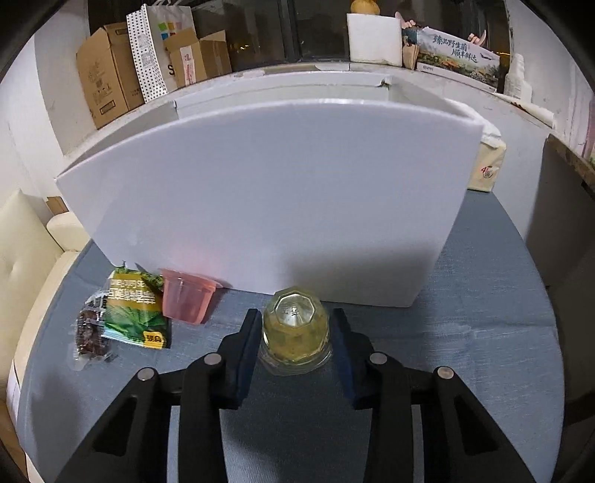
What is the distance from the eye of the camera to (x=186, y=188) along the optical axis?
9.2 centimetres

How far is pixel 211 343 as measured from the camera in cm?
13.5

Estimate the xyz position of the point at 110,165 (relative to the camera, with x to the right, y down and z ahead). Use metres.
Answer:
(-0.098, -0.049, 0.086)

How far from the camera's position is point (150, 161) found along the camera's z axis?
0.268 feet

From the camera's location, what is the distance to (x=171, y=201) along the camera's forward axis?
0.100 meters

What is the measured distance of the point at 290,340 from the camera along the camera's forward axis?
107mm

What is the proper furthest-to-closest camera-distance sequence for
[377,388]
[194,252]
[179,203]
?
[194,252]
[179,203]
[377,388]

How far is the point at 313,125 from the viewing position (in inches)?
2.45

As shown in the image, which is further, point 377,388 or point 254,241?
point 254,241

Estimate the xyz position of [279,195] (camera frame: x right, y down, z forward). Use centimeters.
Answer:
(-0.5, -2.4, 8.7)

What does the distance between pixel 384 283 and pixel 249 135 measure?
0.100m

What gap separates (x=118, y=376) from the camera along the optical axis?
4.60 inches

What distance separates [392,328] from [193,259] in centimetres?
13.3

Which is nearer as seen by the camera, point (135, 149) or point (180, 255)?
point (135, 149)

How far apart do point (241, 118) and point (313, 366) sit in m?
0.126

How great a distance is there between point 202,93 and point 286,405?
1.108 feet

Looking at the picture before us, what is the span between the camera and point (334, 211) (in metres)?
0.088

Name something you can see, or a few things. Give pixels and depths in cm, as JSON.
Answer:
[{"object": "large white open box", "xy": [268, 193], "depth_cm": 8.7}, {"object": "green foil snack packet", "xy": [136, 312], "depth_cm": 13.5}, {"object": "pink jelly cup", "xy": [187, 299], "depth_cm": 13.8}, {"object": "yellow translucent jelly cup", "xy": [295, 328], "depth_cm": 10.6}]
